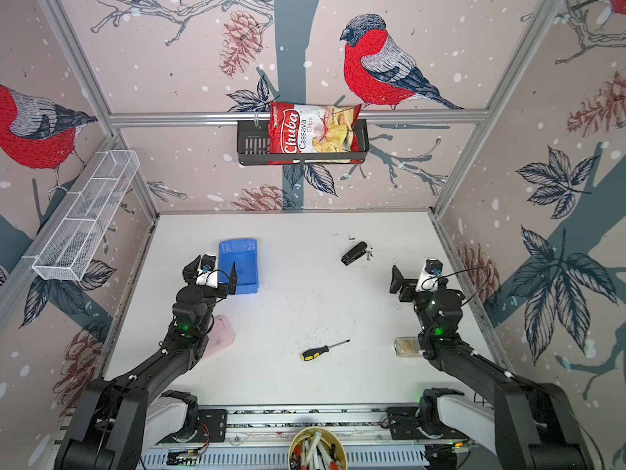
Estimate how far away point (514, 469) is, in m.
0.419
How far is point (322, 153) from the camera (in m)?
0.910
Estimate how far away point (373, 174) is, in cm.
115.6
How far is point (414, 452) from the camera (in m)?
0.711
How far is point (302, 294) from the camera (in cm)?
98.9
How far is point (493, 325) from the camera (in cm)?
96.7
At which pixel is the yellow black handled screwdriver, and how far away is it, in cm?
(313, 353), 84.5 cm
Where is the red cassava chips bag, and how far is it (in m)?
(300, 133), 0.893 m
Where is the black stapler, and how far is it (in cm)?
(358, 251), 106.0 cm
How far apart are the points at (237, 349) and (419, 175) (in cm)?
91.5
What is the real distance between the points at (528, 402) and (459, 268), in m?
0.726
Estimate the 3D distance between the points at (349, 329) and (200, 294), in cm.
50.2
